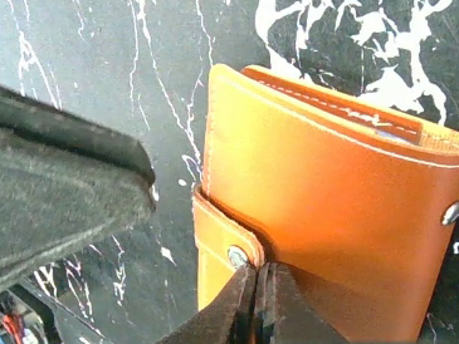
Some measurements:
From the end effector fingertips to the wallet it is 4.3 centimetres.
